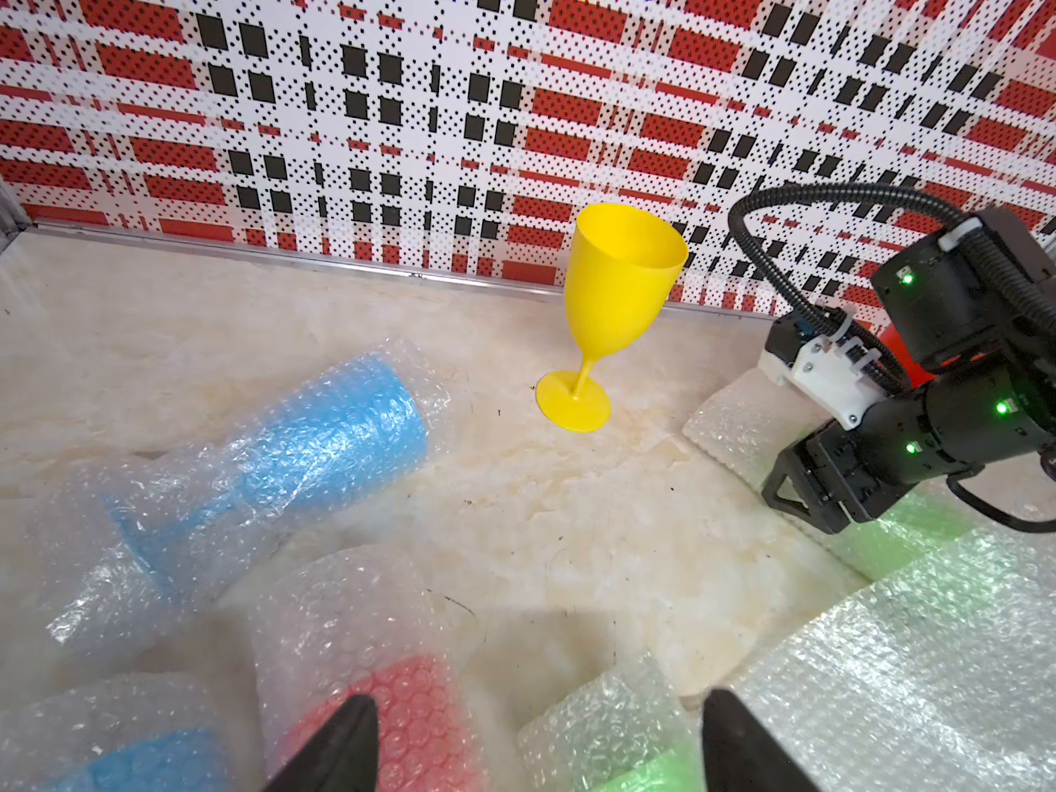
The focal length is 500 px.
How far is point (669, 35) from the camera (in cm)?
45.0
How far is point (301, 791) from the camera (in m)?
0.069
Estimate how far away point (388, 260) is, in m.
0.588
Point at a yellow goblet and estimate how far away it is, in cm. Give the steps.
Location: (629, 231)
Edges: (545, 415), (644, 212)
Size in the image = √((644 − 545)² + (415 − 212)²) = 226 px
Actual size ≈ 18.4 cm
Depth = focal length × actual size / size in the image = 500 × 18.4 / 226 = 40.7 cm
